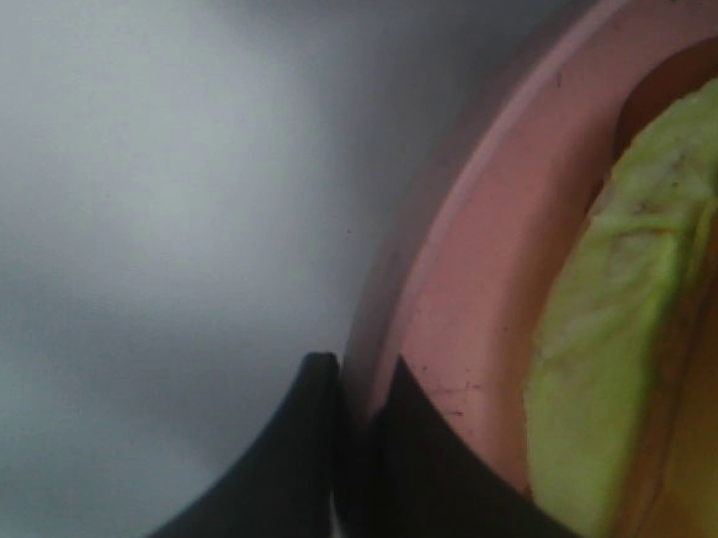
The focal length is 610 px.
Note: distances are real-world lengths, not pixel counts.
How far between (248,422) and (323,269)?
0.07 meters

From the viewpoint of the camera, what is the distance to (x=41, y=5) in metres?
0.16

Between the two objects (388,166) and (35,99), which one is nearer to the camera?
(35,99)

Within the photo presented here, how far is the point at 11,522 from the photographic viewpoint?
0.685 feet

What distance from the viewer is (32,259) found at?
18.4 cm

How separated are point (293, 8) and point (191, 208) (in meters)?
0.07

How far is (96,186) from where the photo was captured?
0.18 m

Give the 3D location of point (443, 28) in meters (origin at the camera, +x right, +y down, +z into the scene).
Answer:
(0.030, -0.084, 0.213)

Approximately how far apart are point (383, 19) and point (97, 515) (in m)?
0.20

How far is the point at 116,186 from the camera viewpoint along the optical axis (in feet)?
0.61

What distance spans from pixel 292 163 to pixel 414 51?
0.190ft

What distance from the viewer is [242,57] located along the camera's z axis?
18.9 cm

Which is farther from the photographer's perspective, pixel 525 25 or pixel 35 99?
pixel 525 25

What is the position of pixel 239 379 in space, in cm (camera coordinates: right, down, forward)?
(-4.4, 4.0, 22.7)

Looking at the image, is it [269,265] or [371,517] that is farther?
[269,265]

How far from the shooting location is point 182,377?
0.712ft

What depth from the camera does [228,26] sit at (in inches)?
7.24
